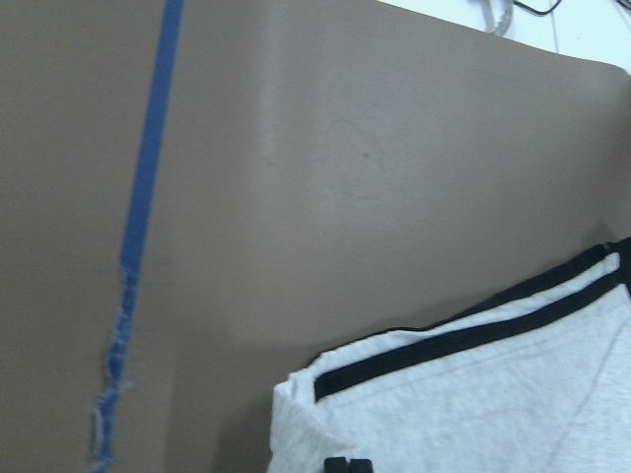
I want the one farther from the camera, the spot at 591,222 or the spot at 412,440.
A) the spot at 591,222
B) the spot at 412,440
A

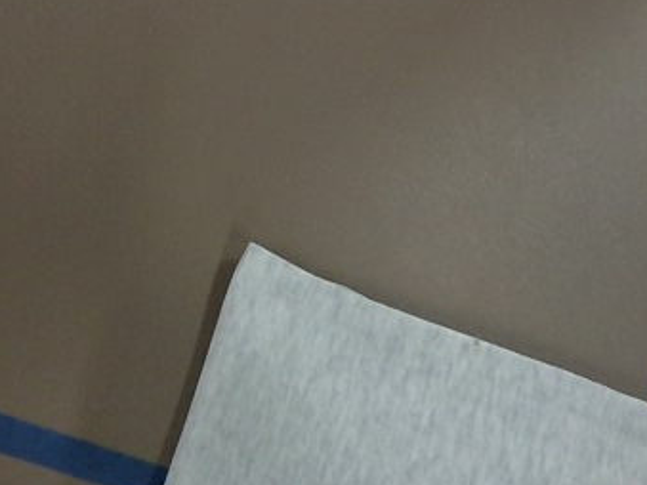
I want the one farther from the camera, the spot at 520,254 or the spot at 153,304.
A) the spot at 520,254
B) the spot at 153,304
A

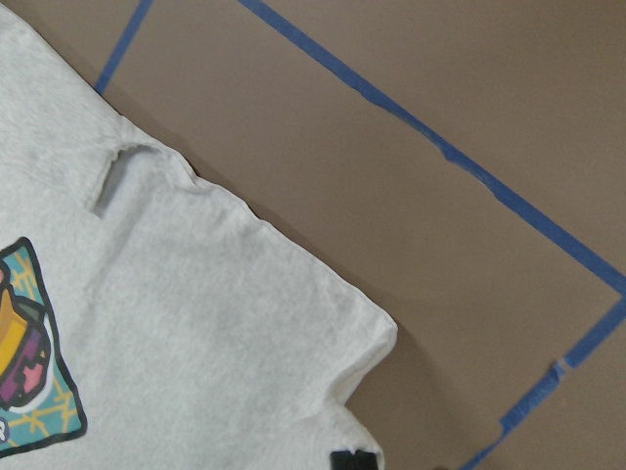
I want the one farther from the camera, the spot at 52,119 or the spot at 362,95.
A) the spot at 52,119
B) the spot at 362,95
A

